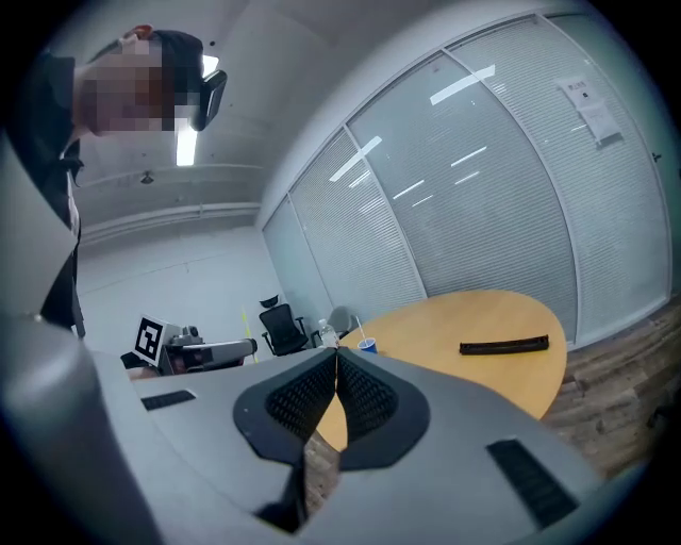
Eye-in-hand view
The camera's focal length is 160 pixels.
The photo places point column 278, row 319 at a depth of 2.45 m.
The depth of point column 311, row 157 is 1.53 m.
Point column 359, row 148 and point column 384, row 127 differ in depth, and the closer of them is point column 384, row 127.
